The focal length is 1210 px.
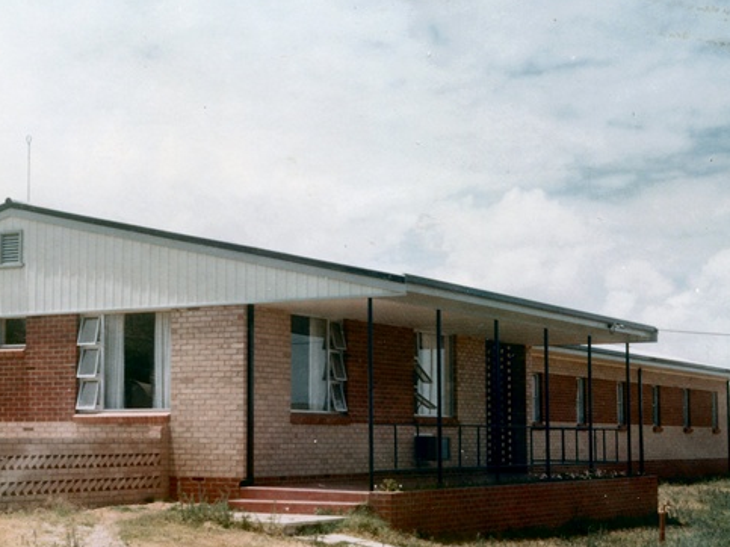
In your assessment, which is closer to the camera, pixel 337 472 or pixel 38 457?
pixel 38 457

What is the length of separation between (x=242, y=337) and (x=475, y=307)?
11.4ft

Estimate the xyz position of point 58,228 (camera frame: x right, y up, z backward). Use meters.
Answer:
(-4.83, 0.70, -18.76)

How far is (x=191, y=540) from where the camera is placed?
13194mm

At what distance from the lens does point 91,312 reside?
60.3 ft

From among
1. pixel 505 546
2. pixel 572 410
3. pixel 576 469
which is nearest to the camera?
pixel 505 546

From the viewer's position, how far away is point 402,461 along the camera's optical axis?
20837mm

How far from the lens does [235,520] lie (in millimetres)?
14881

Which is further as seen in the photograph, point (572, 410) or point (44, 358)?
point (572, 410)

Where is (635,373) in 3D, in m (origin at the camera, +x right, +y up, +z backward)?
(6.84, -2.55, -31.14)

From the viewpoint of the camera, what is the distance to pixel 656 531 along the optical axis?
19374 mm

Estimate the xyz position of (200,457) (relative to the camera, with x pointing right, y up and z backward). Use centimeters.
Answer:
(-236, -264, -1719)

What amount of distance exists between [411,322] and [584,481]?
3.83 meters

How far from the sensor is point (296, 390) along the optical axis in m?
18.3

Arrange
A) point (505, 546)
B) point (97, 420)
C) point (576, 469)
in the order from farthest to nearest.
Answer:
point (576, 469) → point (97, 420) → point (505, 546)

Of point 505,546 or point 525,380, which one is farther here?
point 525,380

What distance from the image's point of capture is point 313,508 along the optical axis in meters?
15.7

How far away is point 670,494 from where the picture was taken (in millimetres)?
25914

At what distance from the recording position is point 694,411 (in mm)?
35242

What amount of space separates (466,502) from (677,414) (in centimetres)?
1859

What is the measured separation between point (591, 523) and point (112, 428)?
7.81m

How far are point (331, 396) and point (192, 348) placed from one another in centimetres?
275

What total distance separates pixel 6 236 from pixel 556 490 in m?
9.71
